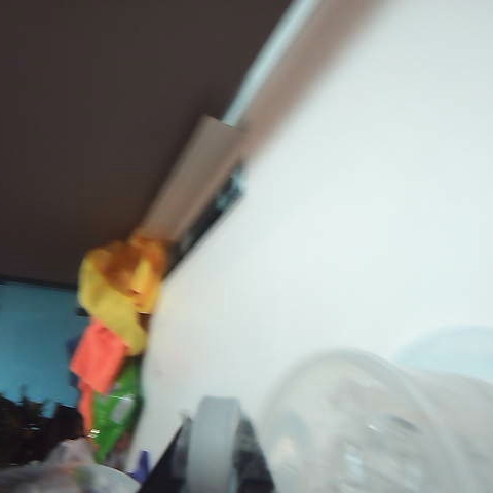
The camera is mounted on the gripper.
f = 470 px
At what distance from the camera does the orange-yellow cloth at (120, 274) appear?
around 88.3cm
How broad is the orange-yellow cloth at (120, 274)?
around 14.0cm
